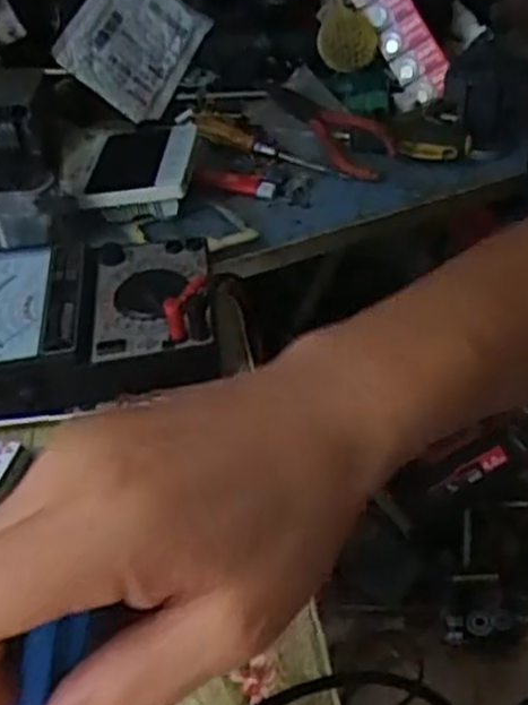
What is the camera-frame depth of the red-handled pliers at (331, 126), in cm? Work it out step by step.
Edges: (267, 93), (391, 140)
Actual size across the line of sight: about 12.3 cm
Apparent size = sqrt((391 - 267)^2 + (140 - 93)^2) = 133 px
Focal length: about 820 px
Depth = focal length * actual size / apparent size = 820 * 12.3 / 133 = 75.8 cm
